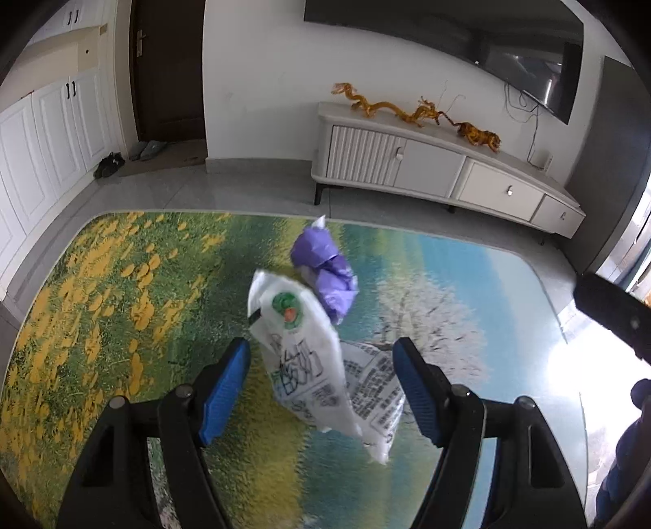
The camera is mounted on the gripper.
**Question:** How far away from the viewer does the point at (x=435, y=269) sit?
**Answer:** ~209 mm.

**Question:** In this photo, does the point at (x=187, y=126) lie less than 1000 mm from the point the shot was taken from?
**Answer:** No.

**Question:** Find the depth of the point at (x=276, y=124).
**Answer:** ~1046 mm.

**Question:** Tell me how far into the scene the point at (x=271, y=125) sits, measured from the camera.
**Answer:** ~1050 mm.

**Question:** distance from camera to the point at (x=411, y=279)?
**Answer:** ~198 mm.

